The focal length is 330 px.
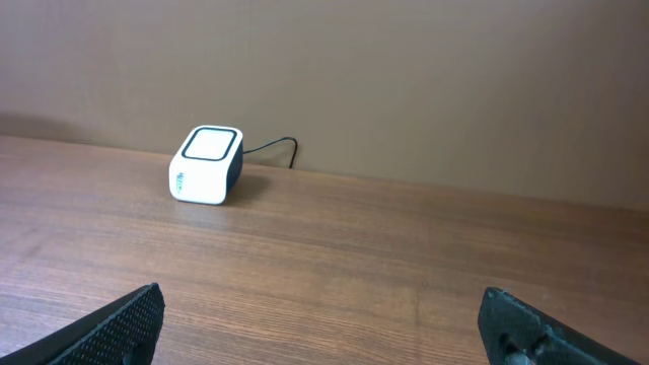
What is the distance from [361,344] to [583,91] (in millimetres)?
530

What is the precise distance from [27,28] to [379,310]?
788 millimetres

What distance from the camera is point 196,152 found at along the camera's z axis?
0.504 m

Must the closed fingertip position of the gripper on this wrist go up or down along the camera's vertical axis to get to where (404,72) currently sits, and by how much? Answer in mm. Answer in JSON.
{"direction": "up", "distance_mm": 217}

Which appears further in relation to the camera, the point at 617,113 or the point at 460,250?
the point at 617,113

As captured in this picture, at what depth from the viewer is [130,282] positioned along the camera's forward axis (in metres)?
0.344

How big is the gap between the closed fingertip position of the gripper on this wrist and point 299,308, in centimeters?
25.4

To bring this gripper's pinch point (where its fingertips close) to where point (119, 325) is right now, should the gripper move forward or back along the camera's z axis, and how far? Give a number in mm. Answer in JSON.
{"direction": "back", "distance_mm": 20}

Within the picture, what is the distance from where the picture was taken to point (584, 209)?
58.1 cm

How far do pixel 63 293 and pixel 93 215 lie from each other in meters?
0.154

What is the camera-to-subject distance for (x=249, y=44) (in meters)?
0.564

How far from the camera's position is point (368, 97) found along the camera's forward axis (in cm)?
57.3

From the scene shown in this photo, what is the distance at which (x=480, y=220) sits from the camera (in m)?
0.516

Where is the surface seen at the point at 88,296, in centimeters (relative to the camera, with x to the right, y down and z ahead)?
(-23.1, 11.4, 32.4)

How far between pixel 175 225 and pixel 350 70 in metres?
0.368

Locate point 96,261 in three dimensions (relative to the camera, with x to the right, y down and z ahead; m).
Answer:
(-0.255, 0.090, 0.370)

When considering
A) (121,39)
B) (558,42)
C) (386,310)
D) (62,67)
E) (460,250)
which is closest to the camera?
(386,310)

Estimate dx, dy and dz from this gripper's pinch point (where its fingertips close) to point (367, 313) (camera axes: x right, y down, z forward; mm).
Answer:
(47, 99, 236)

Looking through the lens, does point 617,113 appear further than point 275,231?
Yes

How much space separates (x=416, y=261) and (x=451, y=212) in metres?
0.159

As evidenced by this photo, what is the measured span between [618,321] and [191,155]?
567 millimetres

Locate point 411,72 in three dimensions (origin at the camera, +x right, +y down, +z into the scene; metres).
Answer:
(0.149, -0.181, 0.545)

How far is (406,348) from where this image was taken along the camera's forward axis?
29.8cm

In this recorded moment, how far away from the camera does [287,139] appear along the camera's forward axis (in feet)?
2.062

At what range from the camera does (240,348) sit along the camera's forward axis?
28.5 cm

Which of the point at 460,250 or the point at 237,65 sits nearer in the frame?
the point at 460,250

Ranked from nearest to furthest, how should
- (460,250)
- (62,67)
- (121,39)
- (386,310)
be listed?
(386,310)
(460,250)
(121,39)
(62,67)
